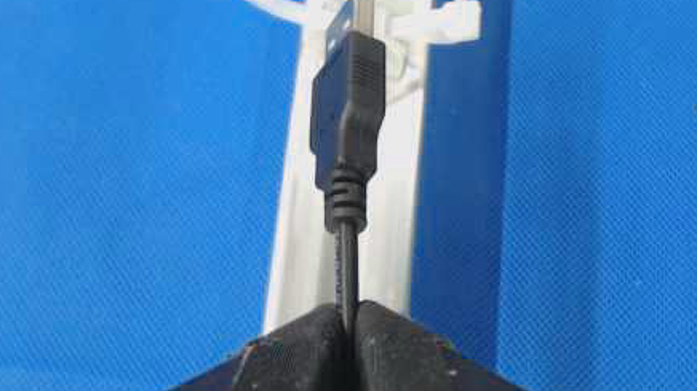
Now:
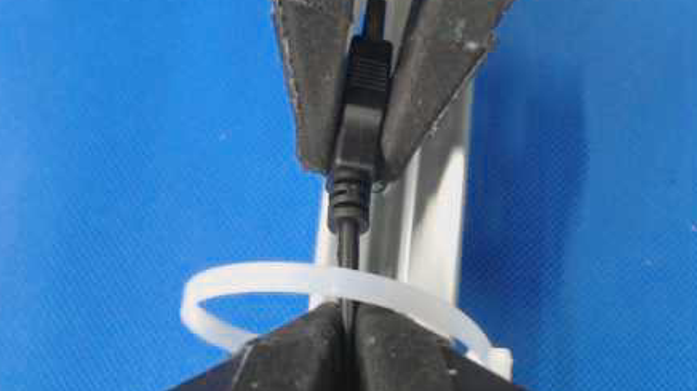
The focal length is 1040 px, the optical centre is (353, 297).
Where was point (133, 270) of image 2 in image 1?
out of view
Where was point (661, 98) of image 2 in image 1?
out of view
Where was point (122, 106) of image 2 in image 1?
out of view
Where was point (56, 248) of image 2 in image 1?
out of view
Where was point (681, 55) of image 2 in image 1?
out of view
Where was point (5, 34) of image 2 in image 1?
out of view
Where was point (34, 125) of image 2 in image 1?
out of view
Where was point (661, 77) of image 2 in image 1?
out of view
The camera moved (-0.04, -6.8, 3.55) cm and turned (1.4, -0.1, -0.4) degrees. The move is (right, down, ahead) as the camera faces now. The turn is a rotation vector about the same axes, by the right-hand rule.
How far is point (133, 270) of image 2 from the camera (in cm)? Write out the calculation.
Match in image 1: out of view, so can't triangulate
Estimated depth ~ 24.0 cm
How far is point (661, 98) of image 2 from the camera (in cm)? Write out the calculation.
Match in image 1: out of view, so can't triangulate
Estimated depth ~ 26.2 cm
